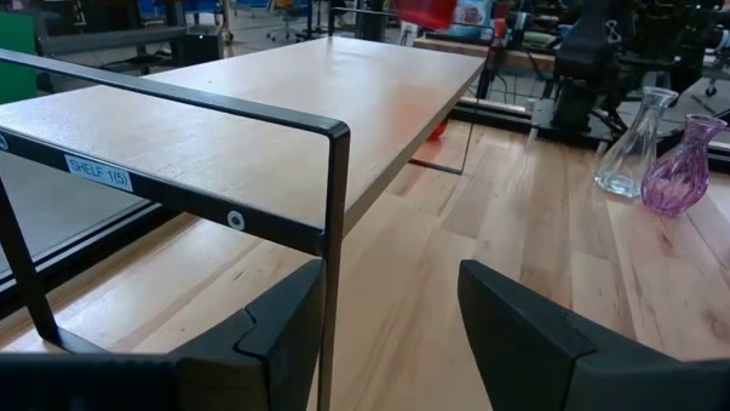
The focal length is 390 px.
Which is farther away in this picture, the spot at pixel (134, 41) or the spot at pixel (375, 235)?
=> the spot at pixel (134, 41)
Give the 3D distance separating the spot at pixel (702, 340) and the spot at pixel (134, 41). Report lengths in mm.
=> approximately 4057mm
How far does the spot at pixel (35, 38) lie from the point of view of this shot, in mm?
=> approximately 2569mm
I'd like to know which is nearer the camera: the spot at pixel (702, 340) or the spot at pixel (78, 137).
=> the spot at pixel (78, 137)
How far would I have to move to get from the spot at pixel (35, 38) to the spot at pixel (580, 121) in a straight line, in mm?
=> approximately 3331mm
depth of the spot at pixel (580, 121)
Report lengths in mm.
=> approximately 644mm
